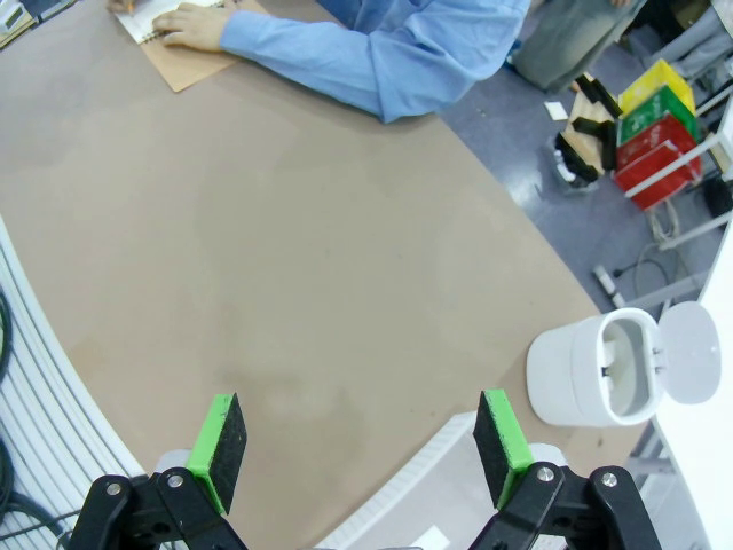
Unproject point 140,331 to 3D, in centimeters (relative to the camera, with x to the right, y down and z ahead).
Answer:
(-25.0, 5.3, 41.2)

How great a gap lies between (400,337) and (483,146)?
1498 millimetres

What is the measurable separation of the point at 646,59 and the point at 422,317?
11.700 feet

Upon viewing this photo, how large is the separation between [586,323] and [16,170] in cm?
76.3

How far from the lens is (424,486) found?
0.439 m

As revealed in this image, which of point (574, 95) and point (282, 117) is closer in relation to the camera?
point (282, 117)

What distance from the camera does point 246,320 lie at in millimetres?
445

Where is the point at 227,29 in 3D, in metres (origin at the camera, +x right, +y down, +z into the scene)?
(-0.197, -0.359, 0.489)

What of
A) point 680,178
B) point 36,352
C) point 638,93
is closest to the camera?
point 36,352

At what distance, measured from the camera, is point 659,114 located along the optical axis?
67.91 inches

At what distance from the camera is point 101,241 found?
42.5 centimetres

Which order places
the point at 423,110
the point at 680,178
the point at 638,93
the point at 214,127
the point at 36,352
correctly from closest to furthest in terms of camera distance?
the point at 36,352
the point at 214,127
the point at 423,110
the point at 680,178
the point at 638,93

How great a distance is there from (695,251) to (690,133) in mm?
785

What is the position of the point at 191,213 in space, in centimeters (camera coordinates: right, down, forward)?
(-20.8, -8.3, 46.1)

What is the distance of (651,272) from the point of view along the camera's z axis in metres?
1.818

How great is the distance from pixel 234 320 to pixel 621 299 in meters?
1.799

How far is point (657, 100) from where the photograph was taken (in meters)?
1.756

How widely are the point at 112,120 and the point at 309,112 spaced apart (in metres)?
0.278

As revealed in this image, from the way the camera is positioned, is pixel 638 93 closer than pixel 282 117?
No

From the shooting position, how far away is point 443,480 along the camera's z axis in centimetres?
44.7

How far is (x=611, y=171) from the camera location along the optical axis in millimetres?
1919

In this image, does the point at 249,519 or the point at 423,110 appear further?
the point at 423,110

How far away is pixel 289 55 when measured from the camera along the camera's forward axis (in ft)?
1.629
